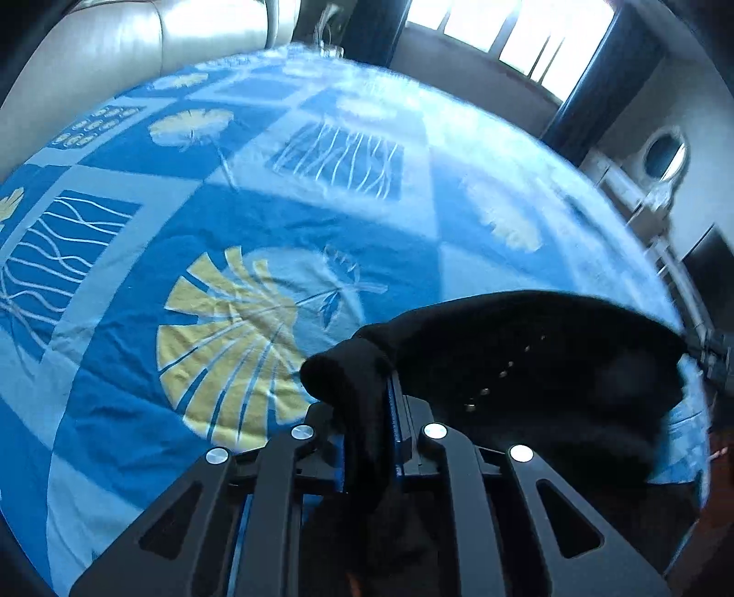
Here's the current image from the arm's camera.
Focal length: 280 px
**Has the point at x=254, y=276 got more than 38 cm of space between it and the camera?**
No

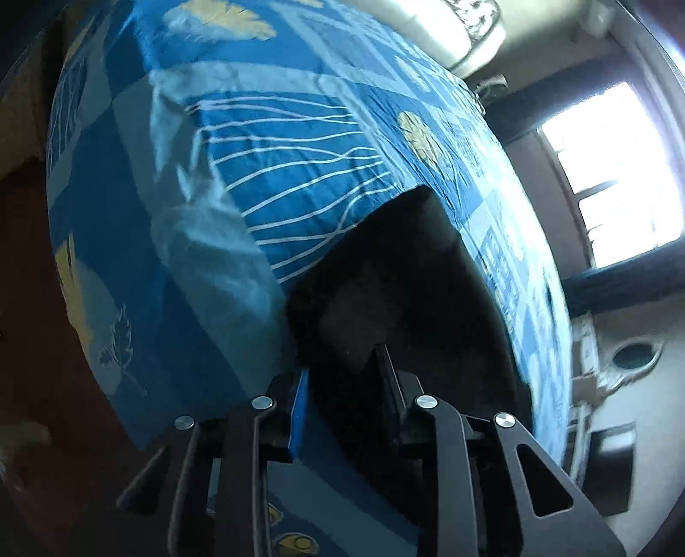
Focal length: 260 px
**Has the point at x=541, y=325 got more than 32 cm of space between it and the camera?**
Yes

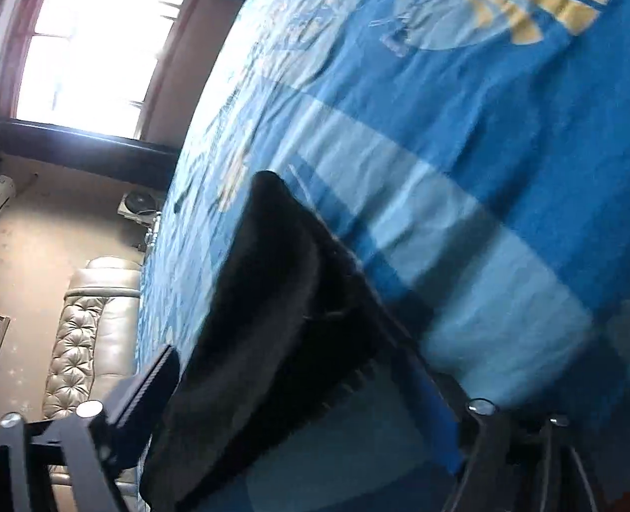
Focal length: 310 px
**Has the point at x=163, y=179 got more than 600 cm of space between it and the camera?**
No

